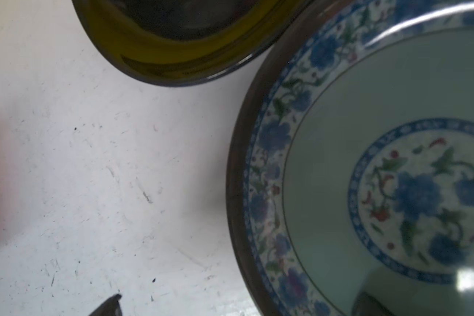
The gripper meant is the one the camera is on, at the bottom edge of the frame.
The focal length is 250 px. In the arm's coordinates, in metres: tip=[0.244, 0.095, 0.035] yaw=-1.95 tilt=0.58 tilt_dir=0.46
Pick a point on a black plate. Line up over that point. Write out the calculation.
Black plate: at (195, 10)
Going straight down, the gripper lands at: (250, 298)
Offset right in the image ≈ -0.034 m
Offset up in the image ≈ 0.119 m
Image right, in the arm's axes = (cos(yaw), sin(yaw)) = (cos(-1.95), sin(-1.95)) = (-0.370, -0.929)
Image up, in the arm's axes = (-sin(yaw), cos(yaw)) = (0.929, -0.370)
Move = offset right × image right + offset up × image up = -0.034 × (-0.370, -0.929) + 0.119 × (0.929, -0.370) = (0.123, -0.012) m
Goal = tip + move = (0.244, 0.095) + (0.123, -0.012) = (0.367, 0.083) m
Length of the move = √(0.123² + (-0.012)²) = 0.124 m
Lined up already (within 0.02 m)? 0.124 ≥ 0.02, so no
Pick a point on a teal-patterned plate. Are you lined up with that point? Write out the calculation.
Teal-patterned plate: at (423, 199)
Going straight down, the gripper lands at: (250, 298)
Offset right in the image ≈ 0.059 m
Offset up in the image ≈ 0.042 m
Image right, in the arm's axes = (cos(yaw), sin(yaw)) = (cos(-1.95), sin(-1.95)) = (-0.370, -0.929)
Image up, in the arm's axes = (-sin(yaw), cos(yaw)) = (0.929, -0.370)
Move = offset right × image right + offset up × image up = 0.059 × (-0.370, -0.929) + 0.042 × (0.929, -0.370) = (0.017, -0.070) m
Goal = tip + move = (0.244, 0.095) + (0.017, -0.070) = (0.261, 0.025) m
Length of the move = √(0.017² + (-0.070)²) = 0.072 m
Lined up (within 0.02 m)? 0.072 ≥ 0.02, so no
